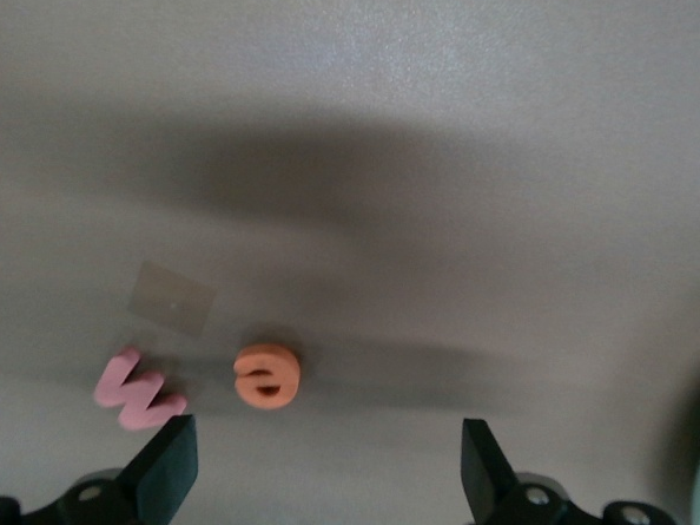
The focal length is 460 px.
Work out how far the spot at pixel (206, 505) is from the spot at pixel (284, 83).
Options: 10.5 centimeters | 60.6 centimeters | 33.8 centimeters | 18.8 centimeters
18.8 centimeters
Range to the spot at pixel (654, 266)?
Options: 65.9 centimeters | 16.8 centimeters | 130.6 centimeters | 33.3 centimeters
16.8 centimeters
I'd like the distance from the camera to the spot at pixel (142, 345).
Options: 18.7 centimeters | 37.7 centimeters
18.7 centimeters
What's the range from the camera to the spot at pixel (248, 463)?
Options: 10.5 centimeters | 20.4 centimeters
20.4 centimeters
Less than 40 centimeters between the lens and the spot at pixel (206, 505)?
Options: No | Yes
Yes
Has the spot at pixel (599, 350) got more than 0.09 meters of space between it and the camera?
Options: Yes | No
Yes
